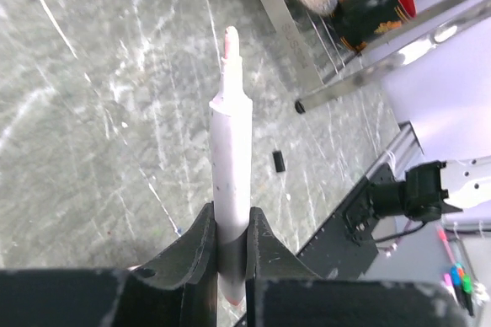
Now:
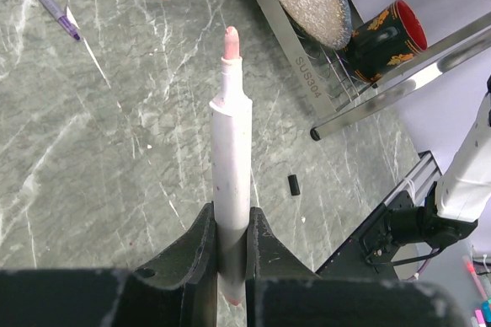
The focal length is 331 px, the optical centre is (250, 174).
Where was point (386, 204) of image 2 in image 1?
[368, 177]
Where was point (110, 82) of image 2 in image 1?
[75, 50]
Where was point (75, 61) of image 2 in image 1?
[31, 24]
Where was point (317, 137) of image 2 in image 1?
[302, 110]
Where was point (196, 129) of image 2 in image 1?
[176, 103]
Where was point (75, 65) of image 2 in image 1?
[31, 29]
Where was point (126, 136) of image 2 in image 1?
[98, 114]
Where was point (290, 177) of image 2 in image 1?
[275, 153]
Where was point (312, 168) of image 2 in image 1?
[296, 142]
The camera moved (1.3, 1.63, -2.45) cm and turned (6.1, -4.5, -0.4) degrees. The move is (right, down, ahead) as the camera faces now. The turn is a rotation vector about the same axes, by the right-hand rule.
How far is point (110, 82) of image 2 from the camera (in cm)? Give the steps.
Match in image 1: (75, 50)
Lens distortion: small
Without the rotation = (75, 50) rotated by (-6.1, 4.5, 0.4) degrees = (113, 91)
Shift in y = 91 - 82 = 9 px, too small to triangulate
Estimated depth: about 36.5 cm
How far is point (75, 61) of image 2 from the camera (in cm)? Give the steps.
Match in image 1: (31, 24)
Lens distortion: small
Without the rotation = (31, 24) rotated by (-6.1, 4.5, 0.4) degrees = (75, 69)
Shift in y = 69 - 61 = 8 px, too small to triangulate
Estimated depth: about 34.7 cm
